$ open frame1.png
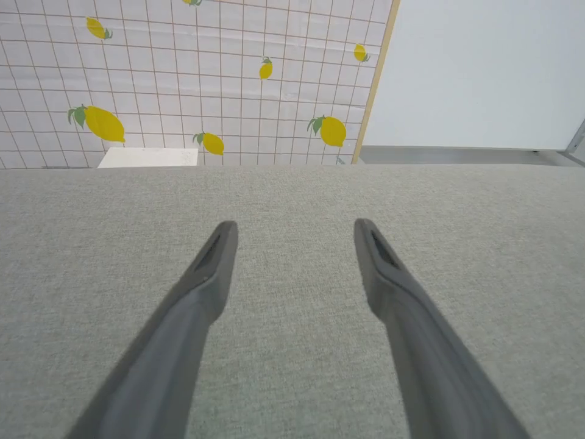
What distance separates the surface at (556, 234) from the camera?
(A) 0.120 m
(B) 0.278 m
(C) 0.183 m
B
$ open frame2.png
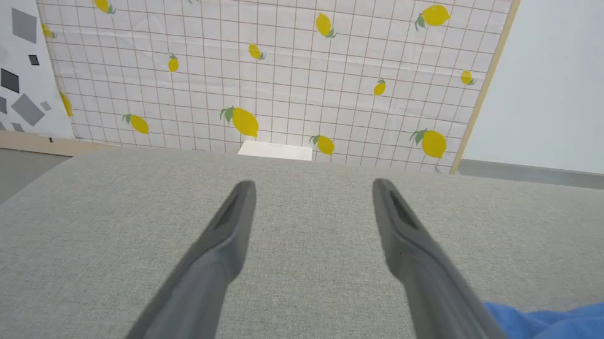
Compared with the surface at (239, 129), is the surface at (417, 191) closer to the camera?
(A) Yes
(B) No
A
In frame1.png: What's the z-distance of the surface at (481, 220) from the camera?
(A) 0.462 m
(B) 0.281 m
B
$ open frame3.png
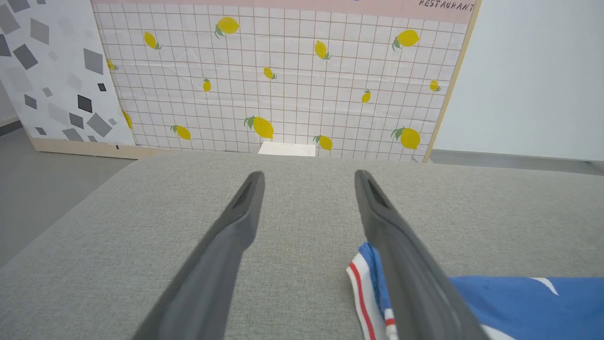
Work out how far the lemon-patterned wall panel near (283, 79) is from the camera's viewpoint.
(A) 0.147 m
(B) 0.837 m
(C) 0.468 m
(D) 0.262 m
B
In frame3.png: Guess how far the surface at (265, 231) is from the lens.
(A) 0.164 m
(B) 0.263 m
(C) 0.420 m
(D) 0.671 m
B
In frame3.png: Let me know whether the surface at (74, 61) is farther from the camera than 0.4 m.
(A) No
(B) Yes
B
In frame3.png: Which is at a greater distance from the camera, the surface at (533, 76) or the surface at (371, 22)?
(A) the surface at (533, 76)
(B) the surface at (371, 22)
A
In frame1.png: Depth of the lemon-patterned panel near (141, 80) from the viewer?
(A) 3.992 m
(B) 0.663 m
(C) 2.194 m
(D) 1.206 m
B
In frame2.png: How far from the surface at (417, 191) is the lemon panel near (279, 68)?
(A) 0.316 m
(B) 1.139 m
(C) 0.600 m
C
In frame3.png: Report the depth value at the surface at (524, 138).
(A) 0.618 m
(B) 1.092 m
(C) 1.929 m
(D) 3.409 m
B
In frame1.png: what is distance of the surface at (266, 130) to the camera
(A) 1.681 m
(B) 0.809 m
B
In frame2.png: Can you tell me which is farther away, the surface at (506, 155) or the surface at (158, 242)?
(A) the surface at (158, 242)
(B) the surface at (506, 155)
B
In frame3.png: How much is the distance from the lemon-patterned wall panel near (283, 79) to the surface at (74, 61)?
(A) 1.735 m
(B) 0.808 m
B
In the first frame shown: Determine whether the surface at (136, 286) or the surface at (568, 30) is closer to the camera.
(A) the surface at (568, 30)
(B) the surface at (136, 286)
B
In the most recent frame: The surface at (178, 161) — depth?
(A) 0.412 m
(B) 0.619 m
A
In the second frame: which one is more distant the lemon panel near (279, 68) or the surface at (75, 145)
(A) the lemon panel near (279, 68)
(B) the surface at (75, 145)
B
